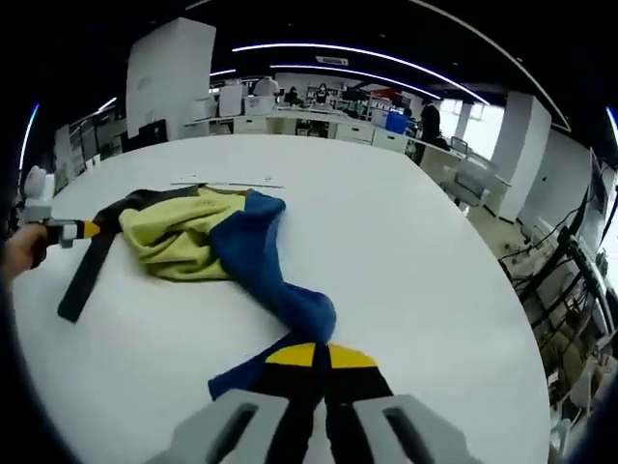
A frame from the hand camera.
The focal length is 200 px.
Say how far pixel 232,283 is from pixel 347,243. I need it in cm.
16.1 cm

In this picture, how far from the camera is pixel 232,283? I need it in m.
0.207 m

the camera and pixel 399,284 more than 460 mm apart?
No

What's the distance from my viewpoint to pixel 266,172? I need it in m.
0.448 m

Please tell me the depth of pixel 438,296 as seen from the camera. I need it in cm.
22.3 cm

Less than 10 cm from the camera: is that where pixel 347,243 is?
No

